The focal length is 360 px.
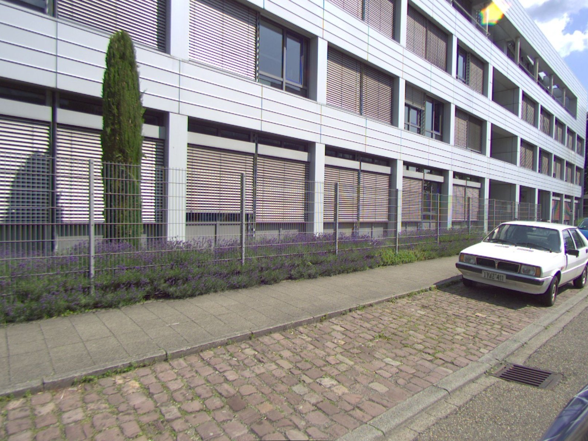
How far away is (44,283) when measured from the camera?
4.44 meters

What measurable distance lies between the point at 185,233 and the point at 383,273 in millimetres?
4610

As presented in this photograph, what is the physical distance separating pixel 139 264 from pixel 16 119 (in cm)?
385

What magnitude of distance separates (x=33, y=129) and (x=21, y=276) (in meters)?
3.61

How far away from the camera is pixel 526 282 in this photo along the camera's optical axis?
6379 millimetres

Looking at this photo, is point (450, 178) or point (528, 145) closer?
point (450, 178)

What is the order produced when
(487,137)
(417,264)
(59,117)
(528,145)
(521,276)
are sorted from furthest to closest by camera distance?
(528,145) > (487,137) > (417,264) > (59,117) > (521,276)

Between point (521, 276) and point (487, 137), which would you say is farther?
point (487, 137)

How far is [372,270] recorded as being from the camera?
8.24 metres

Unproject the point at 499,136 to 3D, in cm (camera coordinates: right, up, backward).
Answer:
(1471, 581, -2612)

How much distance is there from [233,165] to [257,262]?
3.93m

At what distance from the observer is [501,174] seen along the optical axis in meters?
22.8

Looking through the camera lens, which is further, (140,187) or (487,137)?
(487,137)

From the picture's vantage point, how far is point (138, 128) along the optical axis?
21.5 ft

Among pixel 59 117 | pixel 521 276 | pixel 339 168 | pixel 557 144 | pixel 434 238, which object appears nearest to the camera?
pixel 521 276

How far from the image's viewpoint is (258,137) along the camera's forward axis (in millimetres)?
11716

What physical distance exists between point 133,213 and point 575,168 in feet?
150

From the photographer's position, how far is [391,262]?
9.24m

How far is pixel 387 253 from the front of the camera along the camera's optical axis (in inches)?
365

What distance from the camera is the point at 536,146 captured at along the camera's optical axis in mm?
28662

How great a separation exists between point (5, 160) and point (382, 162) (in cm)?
1254

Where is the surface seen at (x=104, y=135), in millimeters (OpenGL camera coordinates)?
(-3293, 1427, -6302)

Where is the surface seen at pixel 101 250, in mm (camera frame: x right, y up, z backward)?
(-2615, -393, -4958)
